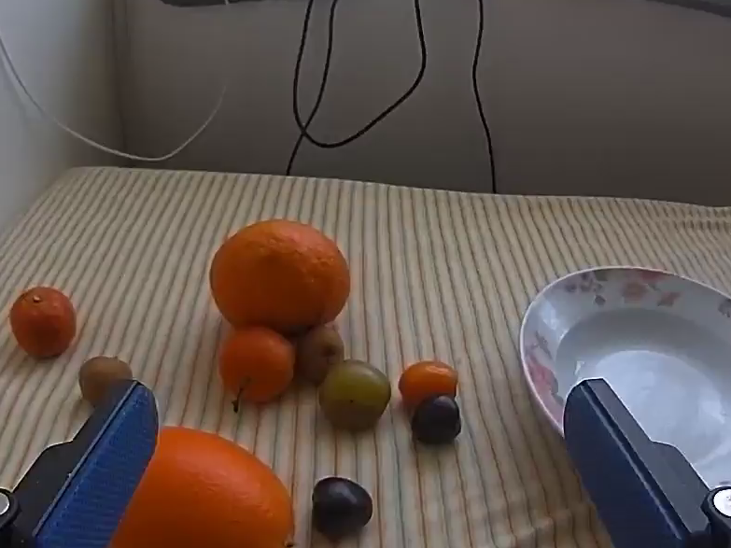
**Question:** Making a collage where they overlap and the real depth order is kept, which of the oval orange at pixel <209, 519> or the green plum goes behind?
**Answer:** the green plum

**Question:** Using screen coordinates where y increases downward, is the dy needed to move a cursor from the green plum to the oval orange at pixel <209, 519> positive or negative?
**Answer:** positive

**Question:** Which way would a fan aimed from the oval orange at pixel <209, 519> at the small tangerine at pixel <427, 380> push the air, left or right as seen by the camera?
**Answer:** right

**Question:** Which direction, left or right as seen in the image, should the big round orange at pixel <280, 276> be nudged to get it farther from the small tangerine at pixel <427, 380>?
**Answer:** left

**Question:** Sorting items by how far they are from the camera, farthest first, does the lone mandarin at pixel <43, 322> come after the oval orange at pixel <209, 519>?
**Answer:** no

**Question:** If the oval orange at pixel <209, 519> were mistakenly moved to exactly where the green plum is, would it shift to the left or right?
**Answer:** right

